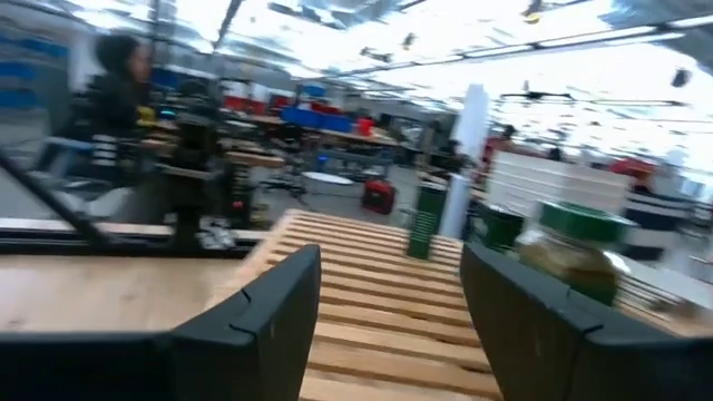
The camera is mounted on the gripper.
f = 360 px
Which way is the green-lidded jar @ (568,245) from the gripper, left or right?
Looks like right.
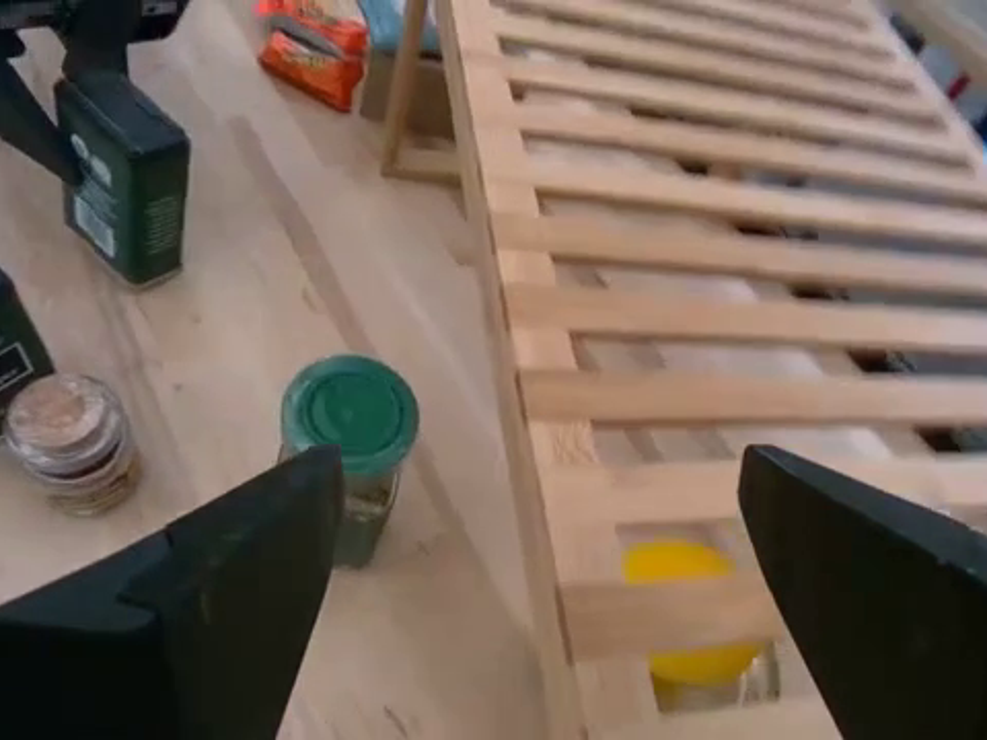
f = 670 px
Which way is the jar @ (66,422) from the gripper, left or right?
Looks like left.
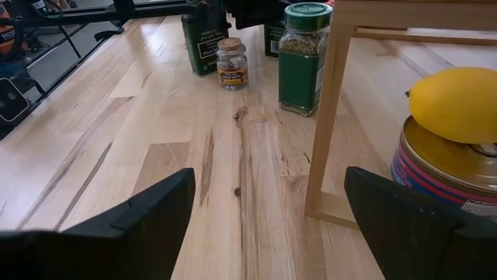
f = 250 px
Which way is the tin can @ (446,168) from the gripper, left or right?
Looks like right.
